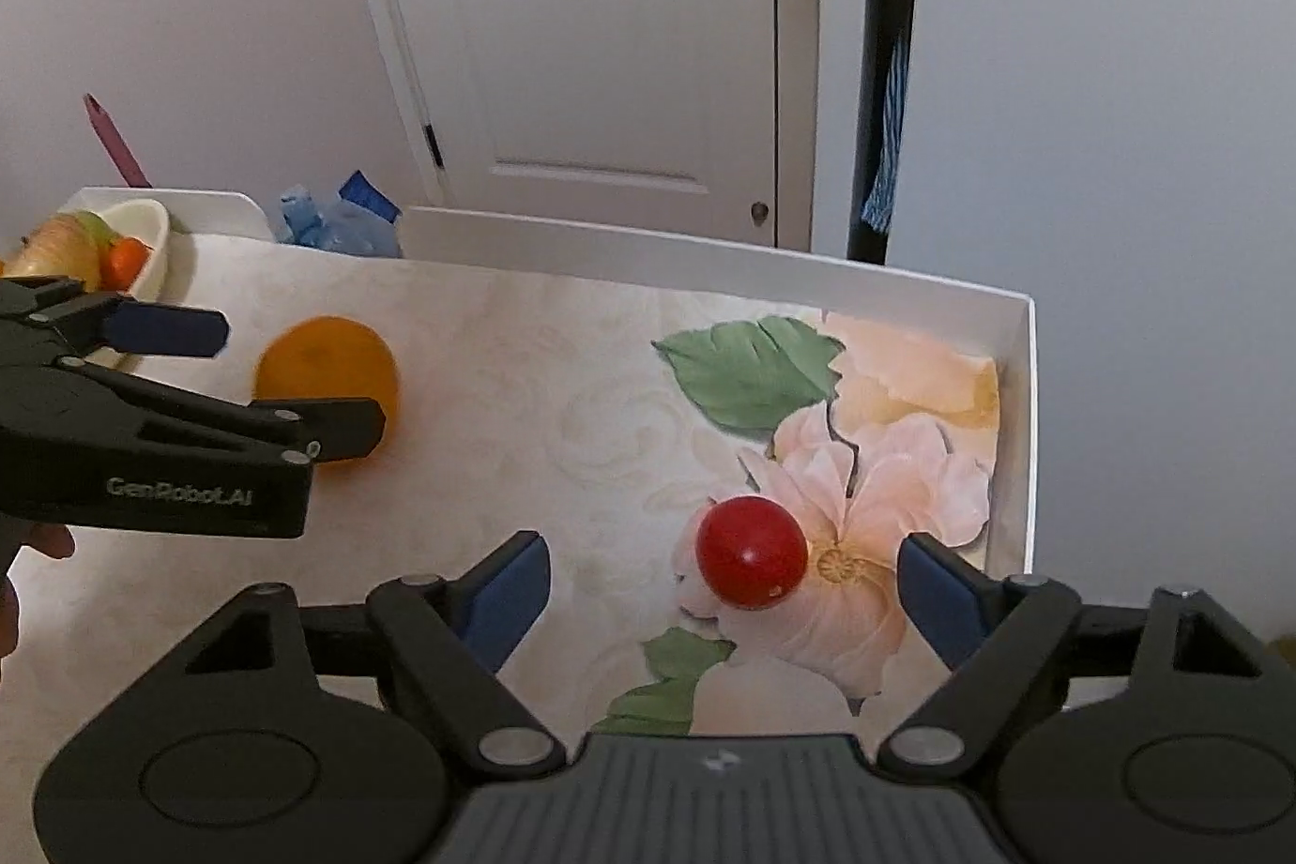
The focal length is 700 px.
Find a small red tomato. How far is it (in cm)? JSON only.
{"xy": [748, 544], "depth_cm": 19.0}
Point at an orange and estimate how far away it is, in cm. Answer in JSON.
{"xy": [326, 357], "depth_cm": 22.0}
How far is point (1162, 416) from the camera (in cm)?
35.2
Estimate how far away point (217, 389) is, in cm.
27.0
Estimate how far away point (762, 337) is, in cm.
26.0
